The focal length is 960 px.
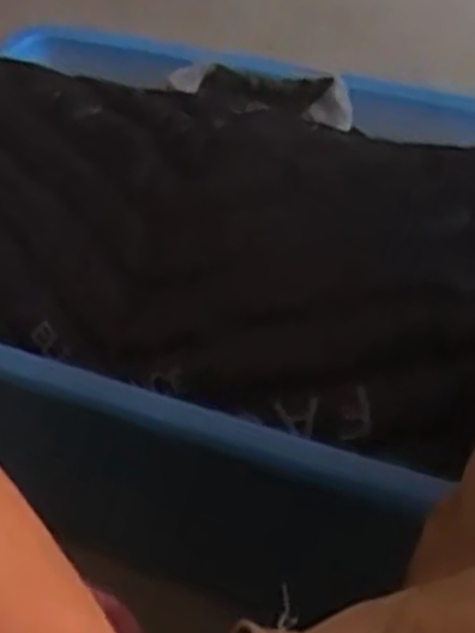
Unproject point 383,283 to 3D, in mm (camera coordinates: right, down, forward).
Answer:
(111, -26, 762)

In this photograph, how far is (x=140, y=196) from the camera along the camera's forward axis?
30.85 inches

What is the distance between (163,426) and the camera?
0.682m

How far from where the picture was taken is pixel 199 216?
2.502 ft

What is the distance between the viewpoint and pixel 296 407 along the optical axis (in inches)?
28.28

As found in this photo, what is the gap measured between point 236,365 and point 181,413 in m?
0.067

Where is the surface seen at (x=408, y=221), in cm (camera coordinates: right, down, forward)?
(14.0, -8.0, 81.9)

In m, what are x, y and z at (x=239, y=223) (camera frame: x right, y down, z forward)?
(0.001, -0.074, 0.761)

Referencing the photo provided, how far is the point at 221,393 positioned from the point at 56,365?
12.4 centimetres

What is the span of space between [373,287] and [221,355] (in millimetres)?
129

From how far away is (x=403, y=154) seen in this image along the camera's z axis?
2.826 feet

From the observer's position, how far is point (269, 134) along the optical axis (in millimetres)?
880

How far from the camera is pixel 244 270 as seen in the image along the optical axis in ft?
2.408

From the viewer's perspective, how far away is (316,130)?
875mm

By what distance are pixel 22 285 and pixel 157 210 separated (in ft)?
0.409

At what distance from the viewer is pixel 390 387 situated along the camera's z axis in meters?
0.718
